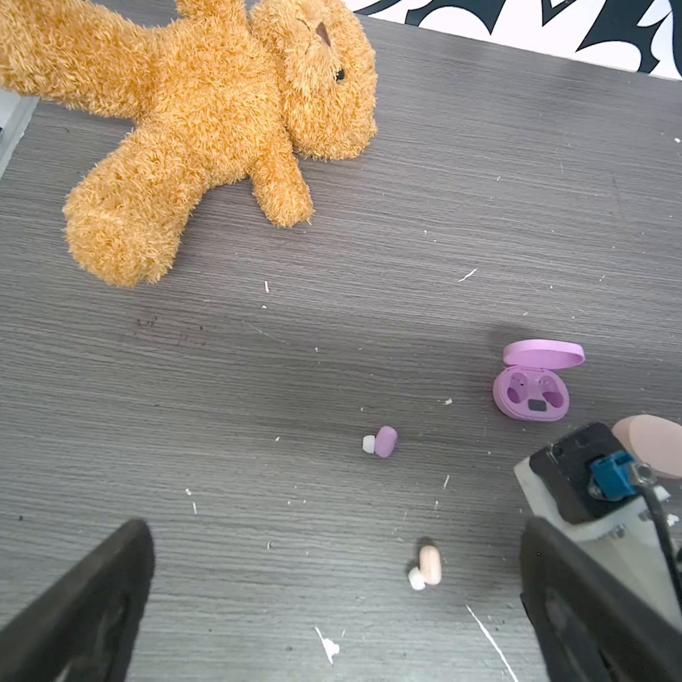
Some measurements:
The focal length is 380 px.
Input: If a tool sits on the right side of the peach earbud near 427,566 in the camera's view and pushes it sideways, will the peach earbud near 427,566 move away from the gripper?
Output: no
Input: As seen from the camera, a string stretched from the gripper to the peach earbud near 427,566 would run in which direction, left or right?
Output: right
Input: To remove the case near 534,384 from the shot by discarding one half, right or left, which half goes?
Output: right
